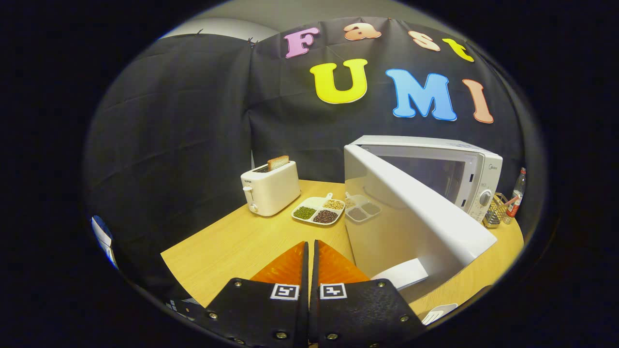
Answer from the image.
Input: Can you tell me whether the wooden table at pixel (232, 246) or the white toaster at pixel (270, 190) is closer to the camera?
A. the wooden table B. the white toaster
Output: A. the wooden table
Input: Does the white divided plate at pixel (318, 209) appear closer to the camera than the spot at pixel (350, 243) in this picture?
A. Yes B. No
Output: B. No
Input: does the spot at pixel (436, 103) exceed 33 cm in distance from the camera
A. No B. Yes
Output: B. Yes
